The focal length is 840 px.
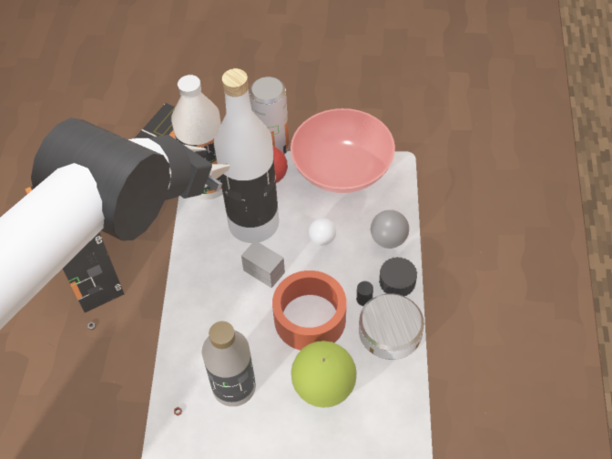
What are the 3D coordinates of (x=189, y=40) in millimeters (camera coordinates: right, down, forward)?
(-204, -333, 1469)

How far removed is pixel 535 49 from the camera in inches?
56.36

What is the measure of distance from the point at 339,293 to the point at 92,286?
334mm

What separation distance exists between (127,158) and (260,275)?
368 mm

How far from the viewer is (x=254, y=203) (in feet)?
3.756

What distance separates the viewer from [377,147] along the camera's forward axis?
1294mm

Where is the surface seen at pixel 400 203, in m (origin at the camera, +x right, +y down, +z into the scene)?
(0.140, -0.039, 1.258)

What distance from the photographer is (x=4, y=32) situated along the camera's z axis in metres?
1.495

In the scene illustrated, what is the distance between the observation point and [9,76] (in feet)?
4.699

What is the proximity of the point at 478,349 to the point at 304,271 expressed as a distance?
0.826 feet

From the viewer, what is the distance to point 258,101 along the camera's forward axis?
1205 mm

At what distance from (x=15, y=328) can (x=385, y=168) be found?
1.881 ft

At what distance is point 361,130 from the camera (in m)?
1.309

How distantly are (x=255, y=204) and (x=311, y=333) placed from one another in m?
0.195

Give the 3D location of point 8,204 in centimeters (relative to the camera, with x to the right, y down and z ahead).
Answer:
(-45.9, -3.9, 127.6)

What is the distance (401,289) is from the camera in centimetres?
114.9

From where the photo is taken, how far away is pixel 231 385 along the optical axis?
102.8 cm
